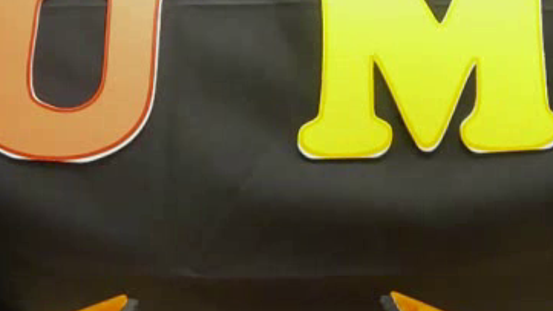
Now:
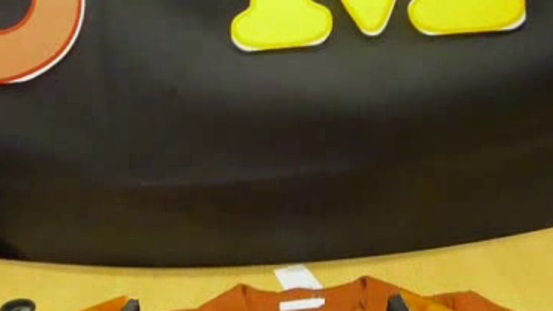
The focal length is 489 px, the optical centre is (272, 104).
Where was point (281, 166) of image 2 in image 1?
[327, 266]
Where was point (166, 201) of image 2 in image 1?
[208, 292]
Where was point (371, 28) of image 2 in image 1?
[426, 144]
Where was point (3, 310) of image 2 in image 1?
out of view
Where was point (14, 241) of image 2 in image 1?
out of view
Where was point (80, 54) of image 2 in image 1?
[144, 144]
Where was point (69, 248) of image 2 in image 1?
out of view
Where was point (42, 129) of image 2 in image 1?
[91, 209]
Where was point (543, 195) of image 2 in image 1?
out of view
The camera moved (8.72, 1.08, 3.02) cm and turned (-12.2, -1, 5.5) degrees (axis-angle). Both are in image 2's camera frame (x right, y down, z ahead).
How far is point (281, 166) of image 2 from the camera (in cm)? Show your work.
In image 1: (327, 266)
Lens distortion: too large to triangulate
Depth by eye ≈ 61.0 cm
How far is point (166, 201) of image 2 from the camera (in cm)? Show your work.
In image 1: (208, 292)
Lens distortion: too large to triangulate
Depth by eye ≈ 63.0 cm
